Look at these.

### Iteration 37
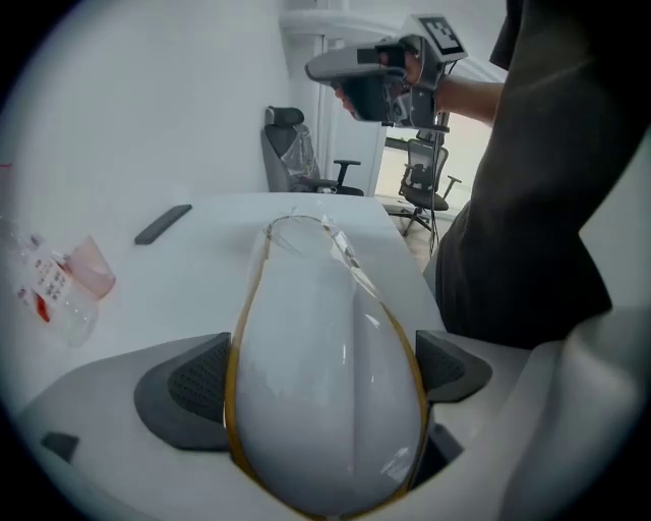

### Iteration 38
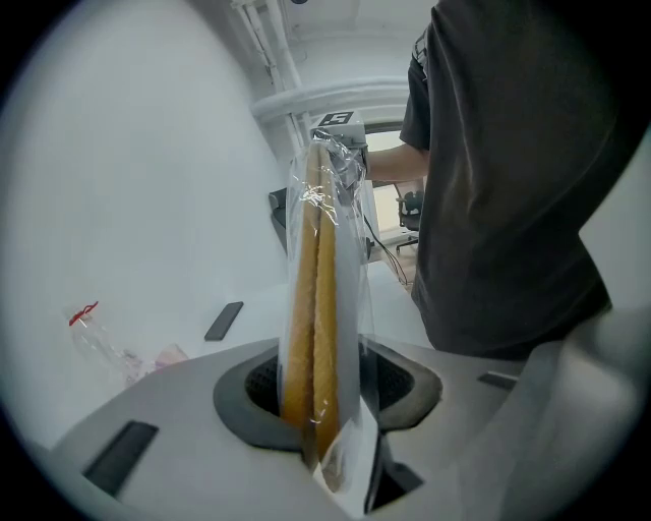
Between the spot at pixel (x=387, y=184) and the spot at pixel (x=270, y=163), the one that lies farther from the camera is the spot at pixel (x=387, y=184).
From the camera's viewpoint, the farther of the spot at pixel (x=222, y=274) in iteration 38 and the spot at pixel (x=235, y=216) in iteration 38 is the spot at pixel (x=235, y=216) in iteration 38.
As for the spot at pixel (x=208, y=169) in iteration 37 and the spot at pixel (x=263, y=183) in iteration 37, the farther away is the spot at pixel (x=263, y=183) in iteration 37.
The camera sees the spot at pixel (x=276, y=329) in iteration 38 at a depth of 37.6 cm.
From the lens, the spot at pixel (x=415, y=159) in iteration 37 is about 149.7 cm away.
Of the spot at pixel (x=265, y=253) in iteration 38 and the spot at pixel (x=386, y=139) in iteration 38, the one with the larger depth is the spot at pixel (x=386, y=139) in iteration 38.
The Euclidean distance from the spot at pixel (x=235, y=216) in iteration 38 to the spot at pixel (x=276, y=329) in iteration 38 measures 60.9 cm.
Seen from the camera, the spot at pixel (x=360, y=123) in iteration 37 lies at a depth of 137.9 cm.
